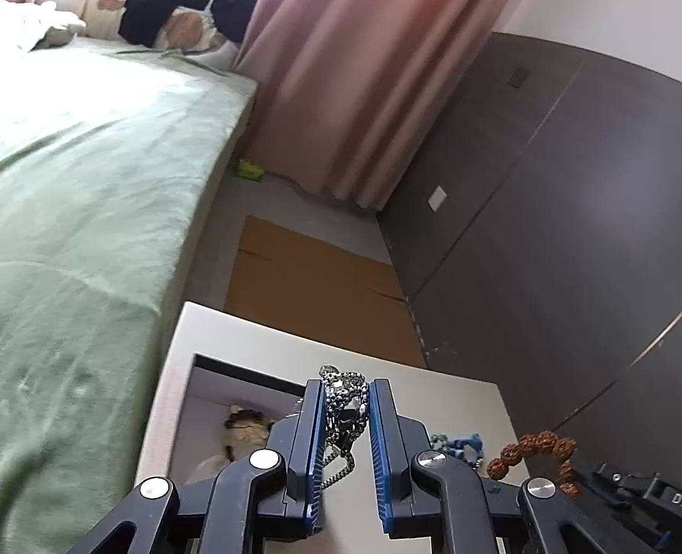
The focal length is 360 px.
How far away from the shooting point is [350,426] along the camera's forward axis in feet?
0.351

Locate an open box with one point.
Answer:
(214, 416)

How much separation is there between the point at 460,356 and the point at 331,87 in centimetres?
114.6

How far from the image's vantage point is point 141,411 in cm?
24.9

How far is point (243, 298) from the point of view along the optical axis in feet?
3.283

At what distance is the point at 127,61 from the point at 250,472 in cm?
133.9

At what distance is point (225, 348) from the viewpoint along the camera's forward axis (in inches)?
12.72

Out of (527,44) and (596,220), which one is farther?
(527,44)

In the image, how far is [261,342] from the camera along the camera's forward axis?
351 millimetres

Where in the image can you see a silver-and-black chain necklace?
[342,410]

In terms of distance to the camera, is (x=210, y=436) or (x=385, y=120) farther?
(x=385, y=120)

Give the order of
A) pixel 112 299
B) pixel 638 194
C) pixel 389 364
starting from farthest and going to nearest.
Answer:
pixel 638 194 > pixel 389 364 > pixel 112 299

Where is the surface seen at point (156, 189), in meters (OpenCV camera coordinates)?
(-0.267, -0.130, 0.466)

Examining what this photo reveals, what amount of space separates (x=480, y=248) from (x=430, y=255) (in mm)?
261

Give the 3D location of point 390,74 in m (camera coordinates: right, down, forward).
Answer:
(0.204, -0.851, 1.331)

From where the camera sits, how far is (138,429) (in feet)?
0.777

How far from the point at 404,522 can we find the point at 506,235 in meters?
1.050

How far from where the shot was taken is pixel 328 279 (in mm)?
1259

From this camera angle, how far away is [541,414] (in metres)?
0.691
